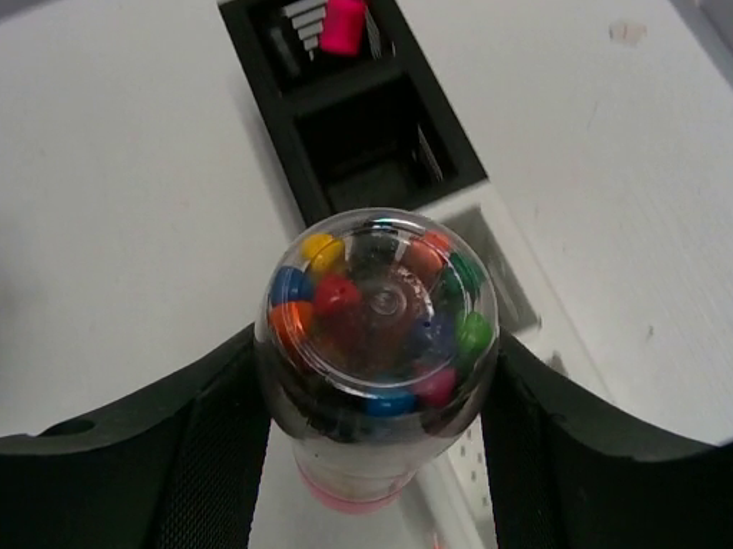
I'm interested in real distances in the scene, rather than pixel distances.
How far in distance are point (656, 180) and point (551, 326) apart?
226 millimetres

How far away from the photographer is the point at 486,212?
0.309 m

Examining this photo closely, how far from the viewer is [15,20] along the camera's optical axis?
55.0 centimetres

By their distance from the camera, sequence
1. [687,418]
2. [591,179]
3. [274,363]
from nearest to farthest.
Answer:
[274,363]
[687,418]
[591,179]

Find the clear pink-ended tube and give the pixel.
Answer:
(375,316)

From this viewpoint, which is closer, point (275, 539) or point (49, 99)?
point (275, 539)

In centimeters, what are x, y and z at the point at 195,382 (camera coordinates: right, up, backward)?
(-3.0, -1.9, -10.1)

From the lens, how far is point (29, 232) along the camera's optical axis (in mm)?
486

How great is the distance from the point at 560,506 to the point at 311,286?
0.196 ft

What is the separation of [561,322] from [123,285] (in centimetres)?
34.6

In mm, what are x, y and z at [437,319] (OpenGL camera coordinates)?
(14, -9, -109)

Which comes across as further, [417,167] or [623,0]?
[623,0]

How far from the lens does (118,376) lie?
0.444m

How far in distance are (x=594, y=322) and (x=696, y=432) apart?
0.340 ft

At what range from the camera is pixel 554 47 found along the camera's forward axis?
1.568 ft

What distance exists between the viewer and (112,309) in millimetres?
460

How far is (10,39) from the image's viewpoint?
1.784ft

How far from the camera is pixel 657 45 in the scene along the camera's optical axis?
467 millimetres
